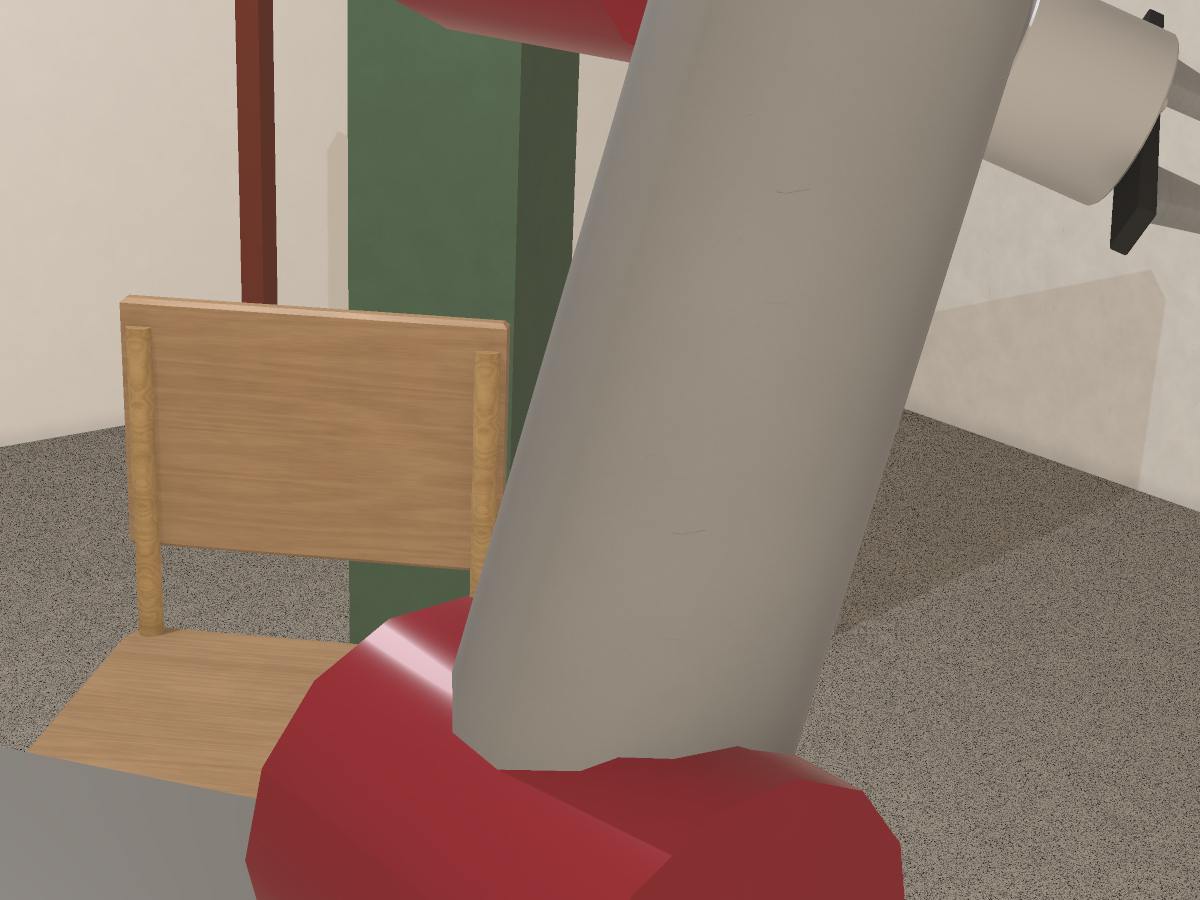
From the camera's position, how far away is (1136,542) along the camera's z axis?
12.327 feet

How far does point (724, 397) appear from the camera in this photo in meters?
0.382

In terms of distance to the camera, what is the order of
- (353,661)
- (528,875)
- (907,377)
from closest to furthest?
(528,875) < (907,377) < (353,661)

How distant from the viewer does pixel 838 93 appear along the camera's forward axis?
0.375 meters

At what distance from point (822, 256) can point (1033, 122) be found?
0.215 meters

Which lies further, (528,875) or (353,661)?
(353,661)

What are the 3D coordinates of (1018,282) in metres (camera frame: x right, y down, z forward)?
(0.966, -0.387, 4.221)

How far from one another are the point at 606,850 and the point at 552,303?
264.5cm

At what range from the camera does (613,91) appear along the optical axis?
4.823 meters

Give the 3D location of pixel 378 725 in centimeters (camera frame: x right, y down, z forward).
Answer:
(-5.1, 6.4, 42.3)

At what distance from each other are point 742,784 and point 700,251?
112 mm

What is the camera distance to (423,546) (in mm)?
2011

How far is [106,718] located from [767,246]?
1.630m

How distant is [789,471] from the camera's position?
387 millimetres

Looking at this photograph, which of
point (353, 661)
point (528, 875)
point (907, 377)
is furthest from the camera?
point (353, 661)

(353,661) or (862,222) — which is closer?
(862,222)

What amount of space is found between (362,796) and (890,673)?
2778 mm

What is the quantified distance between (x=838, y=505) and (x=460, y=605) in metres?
0.112

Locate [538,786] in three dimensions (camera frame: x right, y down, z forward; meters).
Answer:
(-0.013, 0.072, 0.391)

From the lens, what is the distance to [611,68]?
4797 mm

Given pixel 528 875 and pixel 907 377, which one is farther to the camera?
pixel 907 377

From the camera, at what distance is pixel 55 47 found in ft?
12.625

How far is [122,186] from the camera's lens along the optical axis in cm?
403.0
